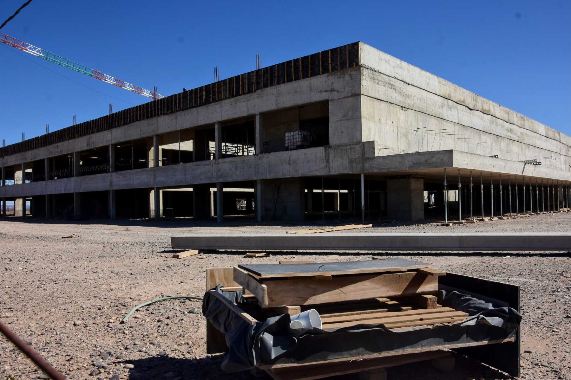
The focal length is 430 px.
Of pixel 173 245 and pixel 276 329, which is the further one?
pixel 173 245

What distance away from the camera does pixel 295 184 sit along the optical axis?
27.9 metres

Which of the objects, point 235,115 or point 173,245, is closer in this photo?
point 173,245

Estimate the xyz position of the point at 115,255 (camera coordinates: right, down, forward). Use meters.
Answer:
(-5.17, 1.98, 13.12)

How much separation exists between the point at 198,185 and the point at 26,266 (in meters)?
27.0

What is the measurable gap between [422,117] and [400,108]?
2786 millimetres

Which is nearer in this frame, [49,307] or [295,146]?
[49,307]

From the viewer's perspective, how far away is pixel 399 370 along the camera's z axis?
13.7 ft

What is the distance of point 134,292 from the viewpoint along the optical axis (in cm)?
781

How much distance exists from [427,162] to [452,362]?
1758cm

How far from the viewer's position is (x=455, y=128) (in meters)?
32.6

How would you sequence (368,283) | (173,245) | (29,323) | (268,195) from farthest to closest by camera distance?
1. (268,195)
2. (173,245)
3. (29,323)
4. (368,283)

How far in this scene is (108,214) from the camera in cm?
5038

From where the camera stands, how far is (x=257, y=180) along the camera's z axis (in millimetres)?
28656

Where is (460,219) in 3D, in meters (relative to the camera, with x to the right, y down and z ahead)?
(9.27, 1.57, 22.92)

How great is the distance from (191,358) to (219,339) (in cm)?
40

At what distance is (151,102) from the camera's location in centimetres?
3725

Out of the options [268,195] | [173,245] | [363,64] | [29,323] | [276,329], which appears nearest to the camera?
[276,329]

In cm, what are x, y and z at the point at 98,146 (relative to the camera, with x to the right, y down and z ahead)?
(-1842, -432, 4262)

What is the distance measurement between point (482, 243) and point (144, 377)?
9715 mm

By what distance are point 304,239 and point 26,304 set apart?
726cm

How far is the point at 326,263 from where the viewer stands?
4559mm

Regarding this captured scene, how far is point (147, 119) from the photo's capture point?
1446 inches
